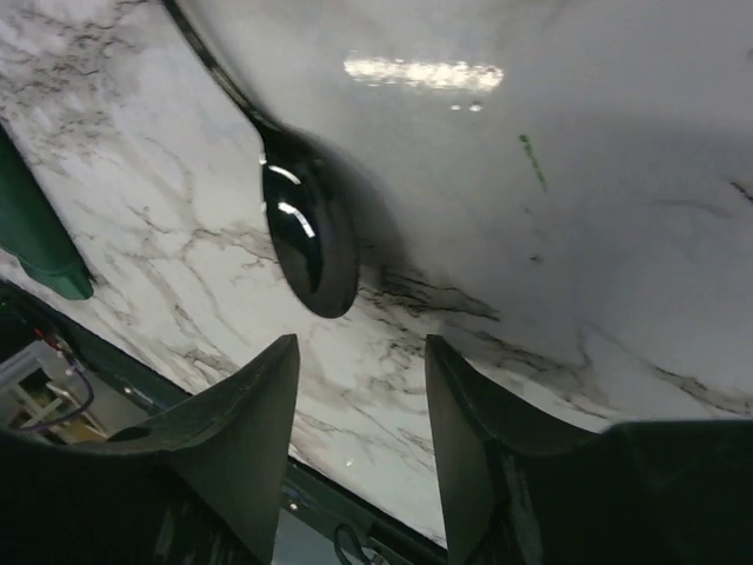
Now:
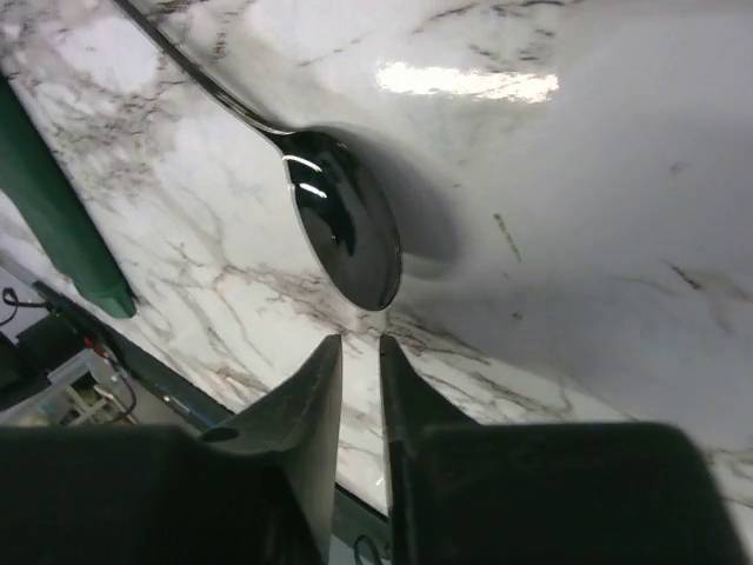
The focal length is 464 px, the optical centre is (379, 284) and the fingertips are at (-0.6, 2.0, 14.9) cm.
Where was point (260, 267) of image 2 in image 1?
[236, 228]
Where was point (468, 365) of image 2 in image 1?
[474, 323]
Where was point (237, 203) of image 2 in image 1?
[210, 150]
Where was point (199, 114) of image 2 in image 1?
[166, 42]
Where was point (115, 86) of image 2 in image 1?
[65, 13]
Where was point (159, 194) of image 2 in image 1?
[119, 149]
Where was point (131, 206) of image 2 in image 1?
[86, 167]
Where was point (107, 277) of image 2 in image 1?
[59, 253]
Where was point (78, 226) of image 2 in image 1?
[24, 196]
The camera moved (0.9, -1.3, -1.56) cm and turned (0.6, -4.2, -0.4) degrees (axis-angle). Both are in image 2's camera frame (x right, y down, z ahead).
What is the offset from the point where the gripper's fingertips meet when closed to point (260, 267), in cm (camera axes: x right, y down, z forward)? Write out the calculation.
Match in image 1: (236, 228)
Lens distortion: small
With the camera's turn undone = (236, 228) rotated by (-0.6, 4.2, 0.4) degrees = (273, 233)
Parallax in y = 233 − 267 = -34 px
Pixels from centre = 233 − 284 = -51 px
Depth = (focal length × move down − pixels from centre × move ahead) ÷ parallax = (464 × (-1.3) − (-51) × (-1.56)) ÷ (-34) = (-603.2 − 79.56) ÷ (-34) = -682.76 ÷ (-34) = 20.1 cm
Right of the camera = (x − centre x) × depth ÷ focal length = (260 − 379) × 20.1 ÷ 464 = -5.2 cm
Down from the camera = (y − centre y) × depth ÷ focal length = (267 − 284) × 20.1 ÷ 464 = -0.7 cm
From the fingertips = (right, down, depth) − fingertips = (-5.2, -0.7, 20.1) − (-0.6, 2.0, 14.9) = (-4.6, -2.7, 5.2) cm
Would the fingertips close on that exact spot? no
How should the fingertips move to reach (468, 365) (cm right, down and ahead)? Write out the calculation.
Match in image 1: (474, 323)
Lens distortion: small
With the camera's turn undone = (474, 323) rotated by (-0.6, 4.2, 0.4) degrees = (510, 329)
Parallax in x = 510 − 468 = 42 px
Pixels from centre = 510 − 379 = 131 px
Depth = (focal length × move right − pixels from centre × move ahead) ÷ parallax = (464 × 0.9 − 131 × (-1.56)) ÷ 42 = (417.6 − (-204.36)) ÷ 42 = 621.96 ÷ 42 = 14.8 cm
Right of the camera = (x − centre x) × depth ÷ focal length = (468 − 379) × 14.8 ÷ 464 = 2.8 cm
Down from the camera = (y − centre y) × depth ÷ focal length = (365 − 284) × 14.8 ÷ 464 = 2.6 cm
From the fingertips = (right, down, depth) − fingertips = (2.8, 2.6, 14.8) − (-0.6, 2.0, 14.9) = (3.4, 0.6, -0.1) cm
Would the fingertips close on that exact spot? maybe
